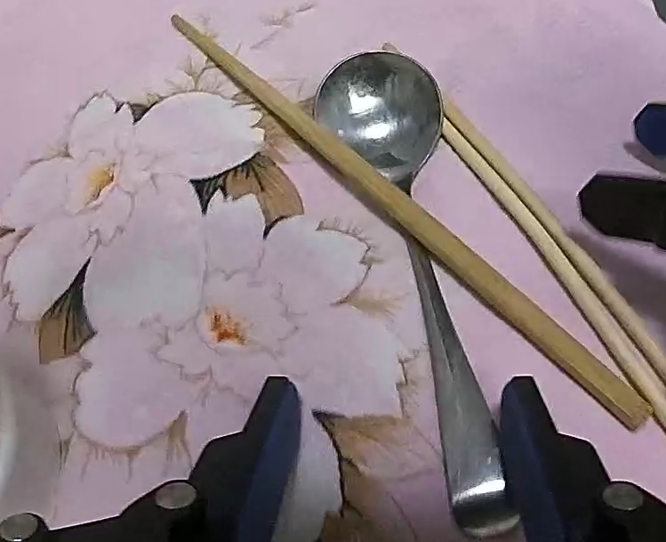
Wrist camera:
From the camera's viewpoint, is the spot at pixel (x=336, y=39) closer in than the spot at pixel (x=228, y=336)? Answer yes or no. no
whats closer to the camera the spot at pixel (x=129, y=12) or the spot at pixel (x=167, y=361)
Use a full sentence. Out of the spot at pixel (x=129, y=12) and the spot at pixel (x=167, y=361), closest to the camera is the spot at pixel (x=167, y=361).
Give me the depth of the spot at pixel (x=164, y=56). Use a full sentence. The spot at pixel (x=164, y=56) sits 21.1 cm from the camera.
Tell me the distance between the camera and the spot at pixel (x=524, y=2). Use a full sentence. The distance from the camera to the spot at pixel (x=524, y=2) is 23.1 cm.
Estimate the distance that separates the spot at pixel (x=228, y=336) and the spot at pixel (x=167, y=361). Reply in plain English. Straight-line distance, the spot at pixel (x=228, y=336) to the spot at pixel (x=167, y=361): 1.7 cm.
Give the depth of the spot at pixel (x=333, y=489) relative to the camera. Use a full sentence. The distance from the camera to the spot at pixel (x=333, y=489) is 11.8 cm.
